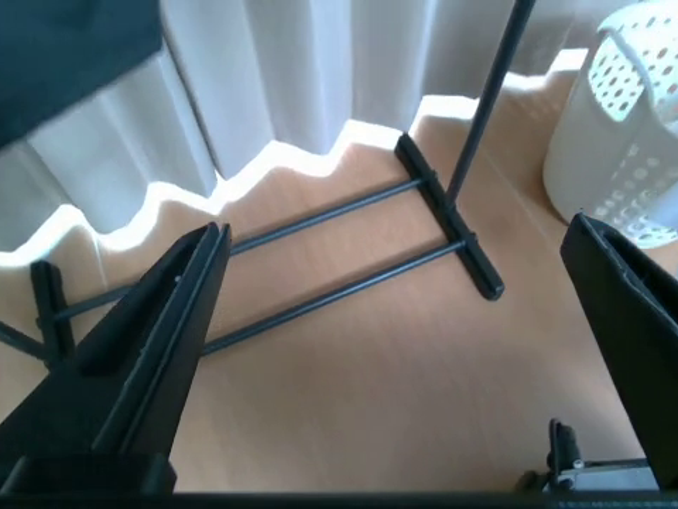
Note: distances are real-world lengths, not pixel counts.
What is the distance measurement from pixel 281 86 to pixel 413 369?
0.558 m

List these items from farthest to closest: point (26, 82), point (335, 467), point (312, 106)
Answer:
point (312, 106), point (335, 467), point (26, 82)

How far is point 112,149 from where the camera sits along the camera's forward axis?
0.787m

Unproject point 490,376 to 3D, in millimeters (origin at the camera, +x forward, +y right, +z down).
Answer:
(793, 267, 214)

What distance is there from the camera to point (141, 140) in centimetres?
80.3

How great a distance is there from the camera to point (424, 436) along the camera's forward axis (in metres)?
0.750

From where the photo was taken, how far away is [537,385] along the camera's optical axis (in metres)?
0.785

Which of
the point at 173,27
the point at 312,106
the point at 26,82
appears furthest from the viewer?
the point at 312,106

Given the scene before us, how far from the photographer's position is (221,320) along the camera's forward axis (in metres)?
0.846

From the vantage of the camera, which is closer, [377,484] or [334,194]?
[377,484]

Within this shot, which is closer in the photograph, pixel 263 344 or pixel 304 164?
pixel 263 344

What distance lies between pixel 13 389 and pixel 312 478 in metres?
0.528

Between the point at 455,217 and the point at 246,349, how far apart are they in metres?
0.470

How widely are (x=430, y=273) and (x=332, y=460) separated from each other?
1.241 feet

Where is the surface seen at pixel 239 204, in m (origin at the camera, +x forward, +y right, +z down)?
(0.963, -0.203, -0.104)

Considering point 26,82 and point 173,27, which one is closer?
point 26,82

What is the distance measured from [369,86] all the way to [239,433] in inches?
27.50

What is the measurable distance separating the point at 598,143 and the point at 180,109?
0.669 m

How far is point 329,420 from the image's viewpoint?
765mm

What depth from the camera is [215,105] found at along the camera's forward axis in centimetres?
77.4

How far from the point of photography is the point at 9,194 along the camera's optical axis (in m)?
0.790

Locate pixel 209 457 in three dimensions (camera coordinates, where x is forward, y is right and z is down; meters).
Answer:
(0.741, -0.204, 0.323)

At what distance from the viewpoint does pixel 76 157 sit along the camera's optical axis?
0.735 metres
